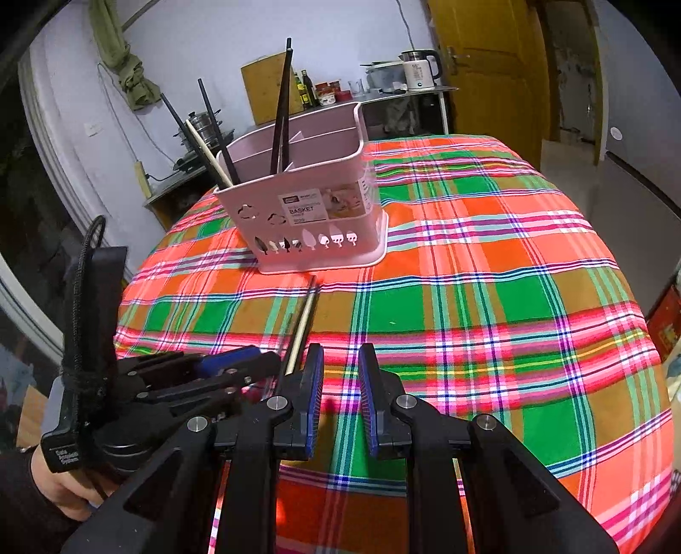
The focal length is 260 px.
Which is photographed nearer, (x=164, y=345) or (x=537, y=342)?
(x=537, y=342)

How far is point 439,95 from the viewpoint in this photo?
104.3 centimetres

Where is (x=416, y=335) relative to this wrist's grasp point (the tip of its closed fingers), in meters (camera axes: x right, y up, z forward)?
(0.056, 0.000, 0.058)

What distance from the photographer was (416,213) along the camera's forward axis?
0.286 m

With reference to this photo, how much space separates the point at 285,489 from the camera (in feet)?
0.427

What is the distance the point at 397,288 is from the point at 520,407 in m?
0.140

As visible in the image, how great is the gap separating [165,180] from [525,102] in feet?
8.097

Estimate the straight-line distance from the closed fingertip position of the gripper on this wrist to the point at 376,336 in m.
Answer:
0.072

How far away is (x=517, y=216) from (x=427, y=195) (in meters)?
0.117

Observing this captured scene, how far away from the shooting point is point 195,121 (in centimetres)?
106.5

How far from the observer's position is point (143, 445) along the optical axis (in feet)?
0.229

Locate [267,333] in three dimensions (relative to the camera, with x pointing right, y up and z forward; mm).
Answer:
(-65, -43, 228)

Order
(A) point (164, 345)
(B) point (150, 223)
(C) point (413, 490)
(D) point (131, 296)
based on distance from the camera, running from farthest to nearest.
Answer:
(B) point (150, 223)
(D) point (131, 296)
(A) point (164, 345)
(C) point (413, 490)

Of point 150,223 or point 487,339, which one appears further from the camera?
point 150,223

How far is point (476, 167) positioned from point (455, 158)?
45 mm

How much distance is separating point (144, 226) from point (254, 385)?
146.4 cm

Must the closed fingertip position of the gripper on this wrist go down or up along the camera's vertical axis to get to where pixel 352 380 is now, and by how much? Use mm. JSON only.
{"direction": "down", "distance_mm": 30}

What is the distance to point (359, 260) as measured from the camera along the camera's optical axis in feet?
0.831

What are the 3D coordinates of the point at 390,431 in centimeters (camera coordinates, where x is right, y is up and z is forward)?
(1.6, -4.4, 6.9)

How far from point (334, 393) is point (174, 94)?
1.955 meters

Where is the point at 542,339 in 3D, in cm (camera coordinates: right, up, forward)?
(14.9, -3.9, 14.7)

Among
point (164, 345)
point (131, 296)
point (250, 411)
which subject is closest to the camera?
point (250, 411)

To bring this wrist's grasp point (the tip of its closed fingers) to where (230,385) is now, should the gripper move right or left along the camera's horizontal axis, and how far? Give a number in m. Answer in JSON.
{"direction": "left", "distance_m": 0.067}

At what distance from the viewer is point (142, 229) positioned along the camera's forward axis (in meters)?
1.141

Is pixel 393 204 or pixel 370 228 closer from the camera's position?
pixel 370 228

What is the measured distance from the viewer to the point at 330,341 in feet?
0.671

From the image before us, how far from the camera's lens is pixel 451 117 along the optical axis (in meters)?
1.215
